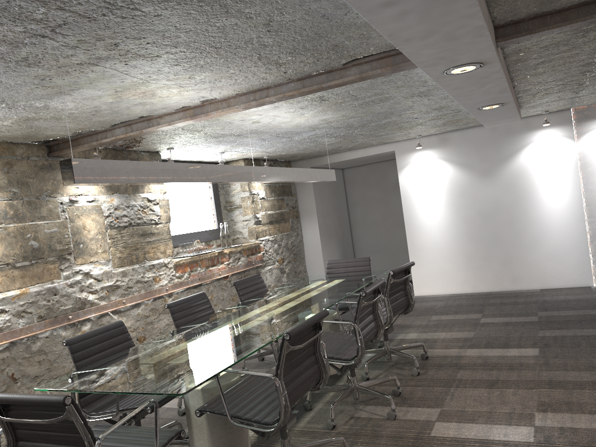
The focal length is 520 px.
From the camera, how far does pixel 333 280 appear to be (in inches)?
185

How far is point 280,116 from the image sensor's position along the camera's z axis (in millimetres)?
4137

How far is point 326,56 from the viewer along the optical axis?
2668mm

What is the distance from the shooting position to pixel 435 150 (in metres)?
6.88

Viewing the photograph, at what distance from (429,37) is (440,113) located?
3.12 metres

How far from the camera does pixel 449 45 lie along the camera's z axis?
90.2 inches

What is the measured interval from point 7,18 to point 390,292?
3.13 m

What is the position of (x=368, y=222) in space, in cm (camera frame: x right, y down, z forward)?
(120, -1, 878)

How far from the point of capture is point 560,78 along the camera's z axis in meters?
4.20

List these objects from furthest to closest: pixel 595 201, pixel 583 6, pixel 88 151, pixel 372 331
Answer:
pixel 595 201
pixel 88 151
pixel 372 331
pixel 583 6

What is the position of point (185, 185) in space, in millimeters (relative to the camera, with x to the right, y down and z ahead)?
(-1316, -439, 6031)

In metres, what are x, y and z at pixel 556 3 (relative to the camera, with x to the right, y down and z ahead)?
(1.17, -1.00, 2.35)

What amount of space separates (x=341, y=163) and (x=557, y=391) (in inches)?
201

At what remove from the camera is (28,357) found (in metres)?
3.60

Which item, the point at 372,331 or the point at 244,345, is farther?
the point at 372,331

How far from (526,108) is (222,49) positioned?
4.36m

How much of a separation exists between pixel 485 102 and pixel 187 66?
2.46 meters

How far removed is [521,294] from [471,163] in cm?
176

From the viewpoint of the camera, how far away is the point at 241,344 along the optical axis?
277cm

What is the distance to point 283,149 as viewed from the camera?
20.4ft

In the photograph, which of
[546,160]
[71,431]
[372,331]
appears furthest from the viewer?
[546,160]

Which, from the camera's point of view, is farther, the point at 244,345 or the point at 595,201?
the point at 595,201

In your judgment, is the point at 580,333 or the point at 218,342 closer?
the point at 218,342
